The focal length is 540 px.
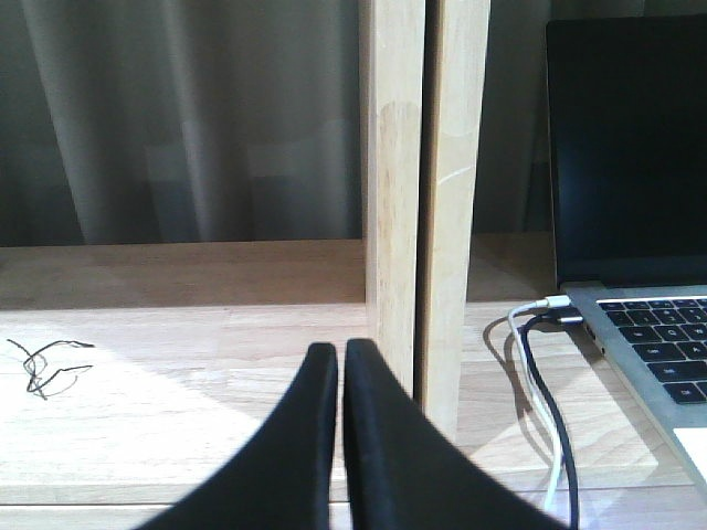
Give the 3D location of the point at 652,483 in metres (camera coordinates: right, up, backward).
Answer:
(0.170, -0.132, -0.301)

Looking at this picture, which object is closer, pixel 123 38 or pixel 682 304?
pixel 682 304

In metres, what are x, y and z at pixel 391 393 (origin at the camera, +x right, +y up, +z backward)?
(0.008, -0.025, -0.091)

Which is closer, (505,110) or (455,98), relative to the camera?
(455,98)

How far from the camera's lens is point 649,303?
1.370 ft

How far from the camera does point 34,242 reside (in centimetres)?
66.8

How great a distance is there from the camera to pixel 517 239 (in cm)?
56.5

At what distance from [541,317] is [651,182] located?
154mm

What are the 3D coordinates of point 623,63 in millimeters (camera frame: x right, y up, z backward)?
(231, 146, -451)

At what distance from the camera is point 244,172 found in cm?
61.6

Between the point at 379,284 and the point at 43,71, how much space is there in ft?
1.566

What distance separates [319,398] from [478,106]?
0.528 ft

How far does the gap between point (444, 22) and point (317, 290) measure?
0.990ft

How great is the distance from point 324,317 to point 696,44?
1.237ft

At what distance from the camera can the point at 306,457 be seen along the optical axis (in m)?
0.074

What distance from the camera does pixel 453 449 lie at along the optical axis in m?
0.076

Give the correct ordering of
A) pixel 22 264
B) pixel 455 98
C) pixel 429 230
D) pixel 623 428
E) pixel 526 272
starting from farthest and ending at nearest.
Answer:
1. pixel 22 264
2. pixel 526 272
3. pixel 623 428
4. pixel 429 230
5. pixel 455 98

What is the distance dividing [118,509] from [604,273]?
1.269ft

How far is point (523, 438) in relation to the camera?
318 millimetres

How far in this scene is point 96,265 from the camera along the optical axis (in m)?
0.527

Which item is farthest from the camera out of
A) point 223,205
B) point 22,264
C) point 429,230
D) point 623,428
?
point 223,205

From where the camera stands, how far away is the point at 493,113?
1.866 feet

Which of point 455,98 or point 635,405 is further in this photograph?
point 635,405
